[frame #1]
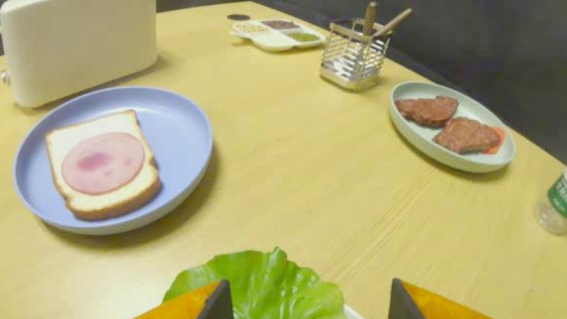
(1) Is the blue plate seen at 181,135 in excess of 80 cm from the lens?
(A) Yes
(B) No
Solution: (B) No
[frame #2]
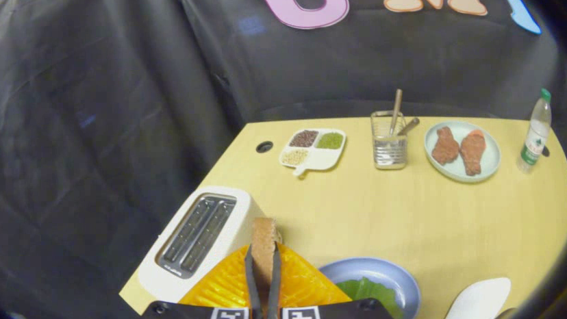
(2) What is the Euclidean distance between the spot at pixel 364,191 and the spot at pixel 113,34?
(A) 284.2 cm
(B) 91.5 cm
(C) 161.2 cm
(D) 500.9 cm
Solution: (B) 91.5 cm
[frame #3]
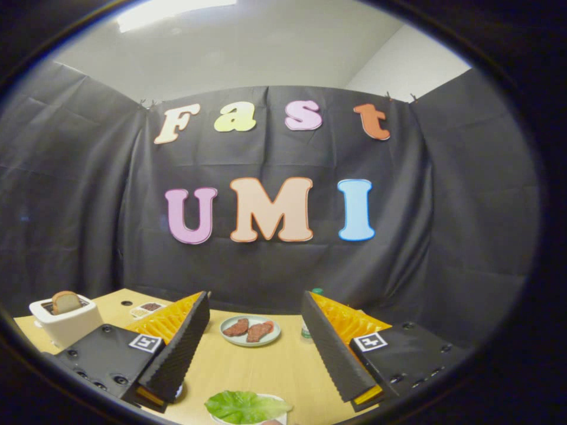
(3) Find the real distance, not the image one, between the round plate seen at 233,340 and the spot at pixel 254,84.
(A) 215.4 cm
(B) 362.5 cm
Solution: (A) 215.4 cm
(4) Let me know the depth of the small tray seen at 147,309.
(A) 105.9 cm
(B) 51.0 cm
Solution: (B) 51.0 cm
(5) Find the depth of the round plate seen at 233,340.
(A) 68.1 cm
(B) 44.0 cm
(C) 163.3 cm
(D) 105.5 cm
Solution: (B) 44.0 cm
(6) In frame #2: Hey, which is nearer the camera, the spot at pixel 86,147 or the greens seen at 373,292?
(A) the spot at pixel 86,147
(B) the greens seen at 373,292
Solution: (B) the greens seen at 373,292
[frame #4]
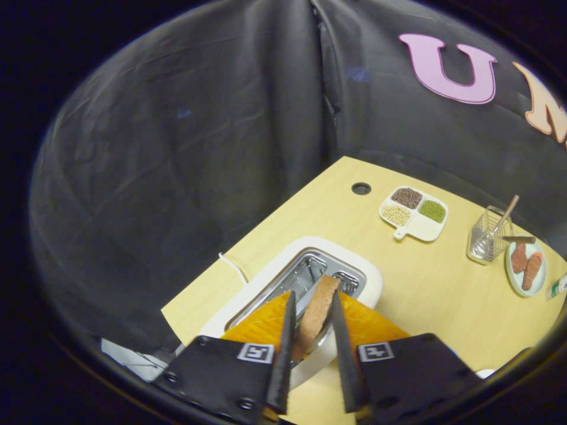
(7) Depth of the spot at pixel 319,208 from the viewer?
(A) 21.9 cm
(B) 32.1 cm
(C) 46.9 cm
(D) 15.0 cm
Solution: (C) 46.9 cm
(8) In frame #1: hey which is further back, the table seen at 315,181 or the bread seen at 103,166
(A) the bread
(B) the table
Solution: (B) the table
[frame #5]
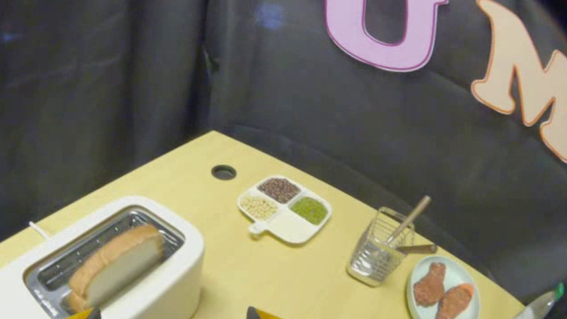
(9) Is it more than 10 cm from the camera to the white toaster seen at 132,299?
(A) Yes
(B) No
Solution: (A) Yes
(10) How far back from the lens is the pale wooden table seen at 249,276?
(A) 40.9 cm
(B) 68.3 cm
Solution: (A) 40.9 cm
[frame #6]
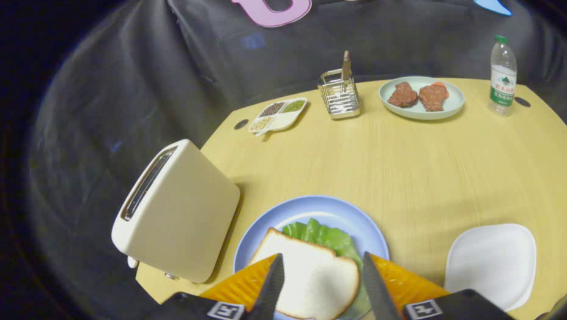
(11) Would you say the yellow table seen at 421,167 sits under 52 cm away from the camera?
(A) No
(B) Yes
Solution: (B) Yes
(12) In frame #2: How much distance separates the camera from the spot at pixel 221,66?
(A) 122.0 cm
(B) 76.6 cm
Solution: (B) 76.6 cm
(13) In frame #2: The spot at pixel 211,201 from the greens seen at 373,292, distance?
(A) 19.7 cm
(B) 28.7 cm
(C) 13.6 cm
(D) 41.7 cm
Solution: (B) 28.7 cm
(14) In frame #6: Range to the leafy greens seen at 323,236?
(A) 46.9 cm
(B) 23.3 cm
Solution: (B) 23.3 cm
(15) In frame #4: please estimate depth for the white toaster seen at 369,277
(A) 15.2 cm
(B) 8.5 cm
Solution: (A) 15.2 cm
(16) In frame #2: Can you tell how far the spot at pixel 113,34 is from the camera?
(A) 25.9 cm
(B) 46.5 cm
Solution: (B) 46.5 cm
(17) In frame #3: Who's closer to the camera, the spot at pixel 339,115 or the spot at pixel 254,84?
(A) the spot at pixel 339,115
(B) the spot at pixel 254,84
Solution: (A) the spot at pixel 339,115
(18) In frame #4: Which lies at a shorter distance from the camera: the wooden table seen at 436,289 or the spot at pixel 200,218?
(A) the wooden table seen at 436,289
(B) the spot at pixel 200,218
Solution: (A) the wooden table seen at 436,289
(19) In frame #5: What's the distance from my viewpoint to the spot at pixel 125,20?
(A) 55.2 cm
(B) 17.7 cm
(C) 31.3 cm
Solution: (A) 55.2 cm
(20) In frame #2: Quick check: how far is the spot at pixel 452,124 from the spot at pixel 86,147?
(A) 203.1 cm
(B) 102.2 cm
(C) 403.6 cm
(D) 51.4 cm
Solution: (B) 102.2 cm
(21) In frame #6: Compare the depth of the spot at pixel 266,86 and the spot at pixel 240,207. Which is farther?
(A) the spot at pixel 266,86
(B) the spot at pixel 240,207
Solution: (A) the spot at pixel 266,86
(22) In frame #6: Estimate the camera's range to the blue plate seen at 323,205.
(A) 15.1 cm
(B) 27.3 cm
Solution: (B) 27.3 cm
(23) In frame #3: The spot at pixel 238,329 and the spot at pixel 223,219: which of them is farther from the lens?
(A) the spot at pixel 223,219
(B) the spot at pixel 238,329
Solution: (A) the spot at pixel 223,219
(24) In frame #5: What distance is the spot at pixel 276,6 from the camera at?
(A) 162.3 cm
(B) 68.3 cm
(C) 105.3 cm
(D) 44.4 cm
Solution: (B) 68.3 cm
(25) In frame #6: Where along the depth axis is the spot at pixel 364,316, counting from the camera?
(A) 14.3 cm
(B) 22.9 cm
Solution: (A) 14.3 cm
